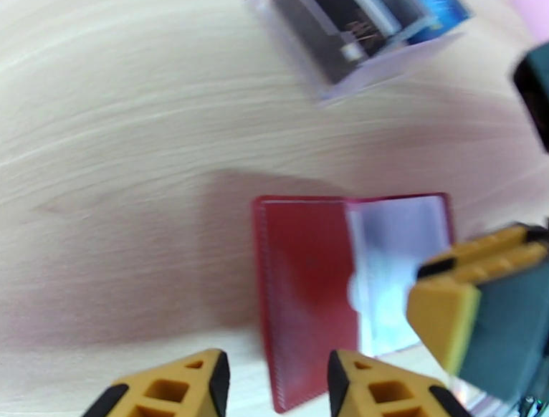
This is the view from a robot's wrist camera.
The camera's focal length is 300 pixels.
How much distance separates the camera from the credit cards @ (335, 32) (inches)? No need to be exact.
6 inches
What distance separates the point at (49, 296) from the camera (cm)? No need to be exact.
13 centimeters
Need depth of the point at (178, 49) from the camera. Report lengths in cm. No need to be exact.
17 centimeters
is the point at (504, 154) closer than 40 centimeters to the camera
yes
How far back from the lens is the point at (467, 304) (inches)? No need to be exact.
3 inches
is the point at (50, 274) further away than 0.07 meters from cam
yes
